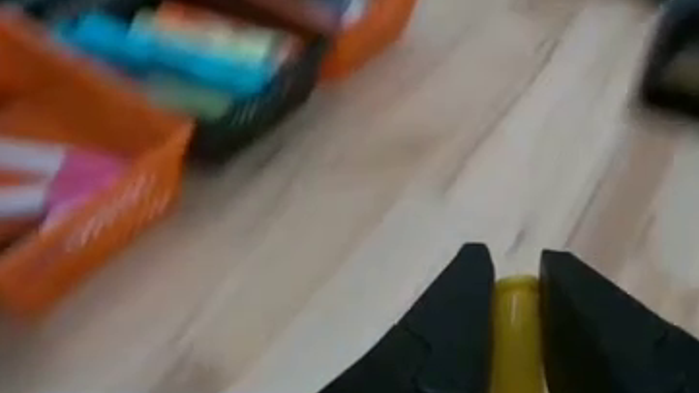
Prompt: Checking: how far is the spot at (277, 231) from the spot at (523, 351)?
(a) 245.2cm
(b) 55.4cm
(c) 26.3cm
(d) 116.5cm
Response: c

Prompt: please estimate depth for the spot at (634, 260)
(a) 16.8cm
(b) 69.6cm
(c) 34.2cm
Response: c

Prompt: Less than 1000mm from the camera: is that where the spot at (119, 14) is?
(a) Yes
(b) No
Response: a

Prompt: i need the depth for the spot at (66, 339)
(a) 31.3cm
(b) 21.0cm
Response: a

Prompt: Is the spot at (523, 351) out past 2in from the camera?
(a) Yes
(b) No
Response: a

